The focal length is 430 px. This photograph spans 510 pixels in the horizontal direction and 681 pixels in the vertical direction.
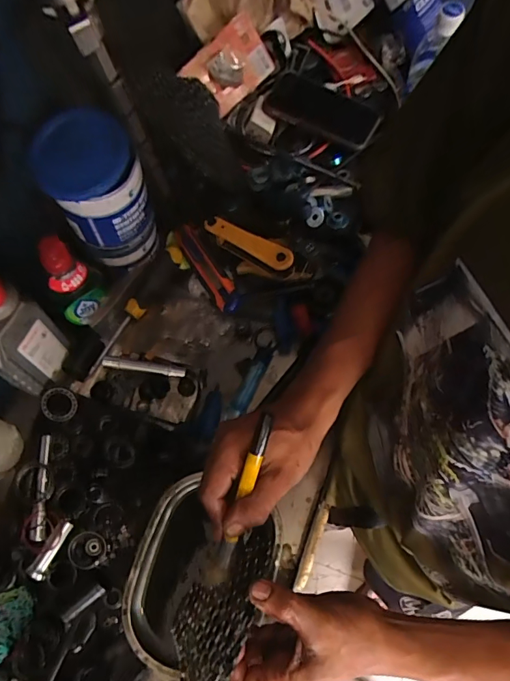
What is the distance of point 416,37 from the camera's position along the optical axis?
0.701m

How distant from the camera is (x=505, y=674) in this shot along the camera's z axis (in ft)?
0.905

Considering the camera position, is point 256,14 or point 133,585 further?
point 256,14

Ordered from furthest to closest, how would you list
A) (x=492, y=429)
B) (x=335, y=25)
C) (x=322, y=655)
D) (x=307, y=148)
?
1. (x=335, y=25)
2. (x=307, y=148)
3. (x=322, y=655)
4. (x=492, y=429)

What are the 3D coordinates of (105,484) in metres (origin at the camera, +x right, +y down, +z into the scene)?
(-0.186, 0.182, 0.499)

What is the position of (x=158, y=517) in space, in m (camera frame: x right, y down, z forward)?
(-0.114, 0.210, 0.466)

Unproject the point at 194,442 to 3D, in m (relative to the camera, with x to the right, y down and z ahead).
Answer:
(-0.075, 0.130, 0.506)

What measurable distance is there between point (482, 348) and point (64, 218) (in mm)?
450

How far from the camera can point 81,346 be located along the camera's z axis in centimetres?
55.1

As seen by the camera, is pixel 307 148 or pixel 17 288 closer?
pixel 17 288

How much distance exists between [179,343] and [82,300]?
0.128m

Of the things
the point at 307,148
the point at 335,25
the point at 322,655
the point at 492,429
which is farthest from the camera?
the point at 335,25

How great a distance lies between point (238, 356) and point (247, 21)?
439 millimetres

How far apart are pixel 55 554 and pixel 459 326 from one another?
1.553 ft

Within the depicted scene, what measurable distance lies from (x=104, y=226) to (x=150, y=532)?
34.8 cm

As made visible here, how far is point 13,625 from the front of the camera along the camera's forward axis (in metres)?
0.426

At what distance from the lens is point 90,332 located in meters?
0.565

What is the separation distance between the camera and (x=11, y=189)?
0.467 m

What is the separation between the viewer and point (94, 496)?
0.485 meters

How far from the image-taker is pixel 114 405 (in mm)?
548

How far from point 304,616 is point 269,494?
0.092 meters

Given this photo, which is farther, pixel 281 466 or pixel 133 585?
pixel 133 585

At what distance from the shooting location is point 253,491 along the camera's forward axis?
0.327m
